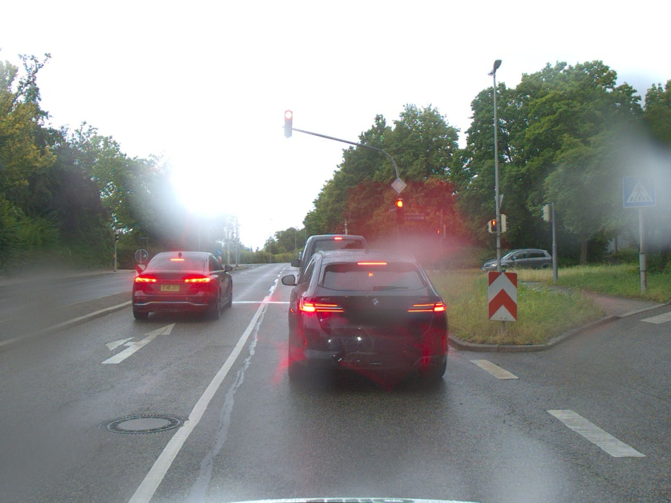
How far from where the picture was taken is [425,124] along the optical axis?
6289 centimetres

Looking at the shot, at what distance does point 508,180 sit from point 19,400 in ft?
149

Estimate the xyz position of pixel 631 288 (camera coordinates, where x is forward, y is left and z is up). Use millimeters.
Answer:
(19659, -8525, -1007)

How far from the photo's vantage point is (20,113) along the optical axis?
3131cm

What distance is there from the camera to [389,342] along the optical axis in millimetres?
7261

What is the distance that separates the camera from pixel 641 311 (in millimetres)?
15405

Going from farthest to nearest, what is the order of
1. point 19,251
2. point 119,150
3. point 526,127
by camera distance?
point 119,150 → point 526,127 → point 19,251

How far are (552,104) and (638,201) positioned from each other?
1189 inches

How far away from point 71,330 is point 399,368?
25.0 ft

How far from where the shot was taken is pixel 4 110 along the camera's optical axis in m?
32.1

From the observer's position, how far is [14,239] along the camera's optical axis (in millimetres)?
33702

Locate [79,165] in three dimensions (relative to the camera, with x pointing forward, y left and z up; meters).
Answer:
(45.65, 17.40, 5.57)

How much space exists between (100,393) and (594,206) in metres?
20.5

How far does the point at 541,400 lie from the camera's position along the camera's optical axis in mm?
6985

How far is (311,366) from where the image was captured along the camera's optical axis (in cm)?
726

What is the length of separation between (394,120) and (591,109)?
76.8 feet

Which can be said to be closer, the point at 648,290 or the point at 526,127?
the point at 648,290

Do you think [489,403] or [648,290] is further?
[648,290]

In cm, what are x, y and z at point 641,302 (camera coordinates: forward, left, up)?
(1730, -776, -122)

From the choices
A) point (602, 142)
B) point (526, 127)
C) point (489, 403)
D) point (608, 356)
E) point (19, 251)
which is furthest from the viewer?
point (526, 127)

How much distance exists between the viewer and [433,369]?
7358 millimetres

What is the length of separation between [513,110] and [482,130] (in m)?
3.22

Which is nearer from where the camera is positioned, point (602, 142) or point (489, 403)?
point (489, 403)
